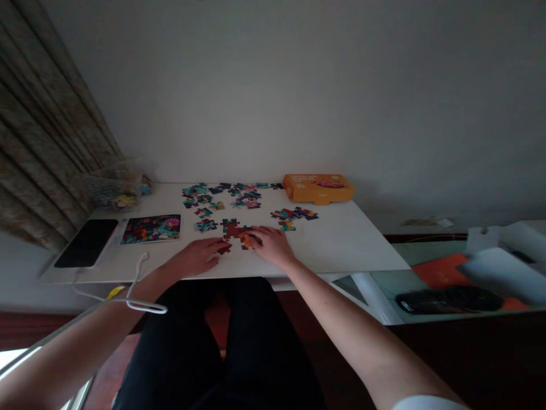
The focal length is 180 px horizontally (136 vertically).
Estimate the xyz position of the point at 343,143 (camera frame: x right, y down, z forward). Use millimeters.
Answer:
(343, -408, 982)

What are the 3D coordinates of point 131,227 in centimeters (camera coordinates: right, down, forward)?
(-41.8, 9.1, 45.3)

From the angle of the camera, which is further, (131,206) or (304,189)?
(304,189)

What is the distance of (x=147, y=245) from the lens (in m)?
0.414

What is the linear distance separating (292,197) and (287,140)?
15.61 inches

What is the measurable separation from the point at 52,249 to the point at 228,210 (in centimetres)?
46.4

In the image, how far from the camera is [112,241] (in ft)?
1.301

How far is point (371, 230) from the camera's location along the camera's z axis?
631 millimetres

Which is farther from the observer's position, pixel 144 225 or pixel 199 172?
pixel 199 172

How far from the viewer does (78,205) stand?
1.290ft

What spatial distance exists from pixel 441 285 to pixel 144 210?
1.123m

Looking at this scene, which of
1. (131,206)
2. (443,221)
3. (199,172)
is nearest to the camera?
(131,206)

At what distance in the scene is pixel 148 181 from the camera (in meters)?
0.557

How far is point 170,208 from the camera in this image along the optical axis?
0.535m

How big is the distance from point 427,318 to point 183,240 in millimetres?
801

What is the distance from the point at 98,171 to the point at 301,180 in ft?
2.200

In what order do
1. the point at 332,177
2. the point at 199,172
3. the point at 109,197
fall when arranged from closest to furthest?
1. the point at 109,197
2. the point at 199,172
3. the point at 332,177

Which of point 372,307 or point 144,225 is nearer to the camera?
point 144,225

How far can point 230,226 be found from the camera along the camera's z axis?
52.5cm

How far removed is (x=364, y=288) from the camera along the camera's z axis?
777mm

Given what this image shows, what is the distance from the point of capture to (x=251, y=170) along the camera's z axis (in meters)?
0.749

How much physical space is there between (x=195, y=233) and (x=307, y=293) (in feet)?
1.088

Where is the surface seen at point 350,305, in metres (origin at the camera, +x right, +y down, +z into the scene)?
(0.129, 0.230, 0.337)
